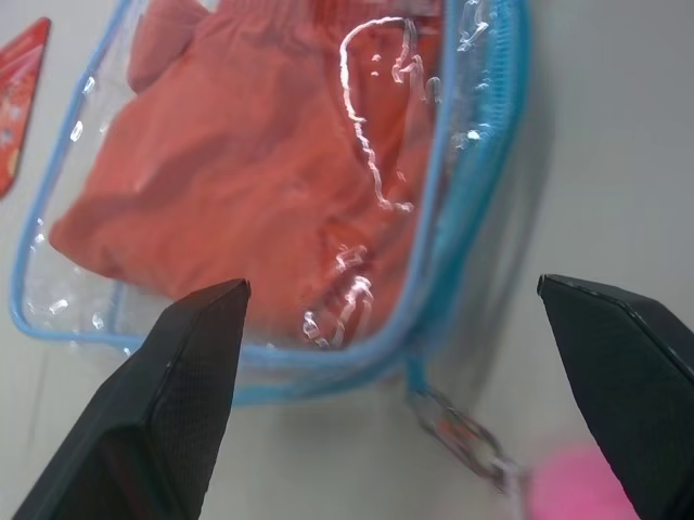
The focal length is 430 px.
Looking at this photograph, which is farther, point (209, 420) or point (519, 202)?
point (519, 202)

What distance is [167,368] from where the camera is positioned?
0.204ft

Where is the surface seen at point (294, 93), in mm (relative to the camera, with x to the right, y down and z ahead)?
(-20, -67, 171)

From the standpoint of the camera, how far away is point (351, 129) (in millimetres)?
155

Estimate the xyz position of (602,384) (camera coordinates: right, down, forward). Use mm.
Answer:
(47, 22, 77)

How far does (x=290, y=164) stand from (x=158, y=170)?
0.057 meters

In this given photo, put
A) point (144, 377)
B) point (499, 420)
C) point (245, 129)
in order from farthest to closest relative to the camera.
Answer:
point (245, 129) → point (499, 420) → point (144, 377)

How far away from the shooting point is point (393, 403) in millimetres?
139

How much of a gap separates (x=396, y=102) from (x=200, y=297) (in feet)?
0.342

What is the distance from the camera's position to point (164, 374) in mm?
61

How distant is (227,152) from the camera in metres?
0.177

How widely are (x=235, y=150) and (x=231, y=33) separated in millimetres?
60

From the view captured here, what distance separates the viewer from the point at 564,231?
133 millimetres

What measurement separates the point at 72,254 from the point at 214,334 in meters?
0.158

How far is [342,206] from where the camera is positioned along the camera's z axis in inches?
5.72

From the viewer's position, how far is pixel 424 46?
0.153 meters

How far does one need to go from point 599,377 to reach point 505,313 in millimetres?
56

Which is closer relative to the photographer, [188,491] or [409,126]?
[188,491]

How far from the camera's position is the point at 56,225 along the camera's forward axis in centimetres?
19.7

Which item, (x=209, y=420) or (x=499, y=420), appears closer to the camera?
(x=209, y=420)

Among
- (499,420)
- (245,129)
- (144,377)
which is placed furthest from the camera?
(245,129)

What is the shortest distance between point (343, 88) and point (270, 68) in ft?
0.118

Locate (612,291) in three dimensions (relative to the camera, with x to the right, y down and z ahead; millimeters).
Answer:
(49, 6, 78)
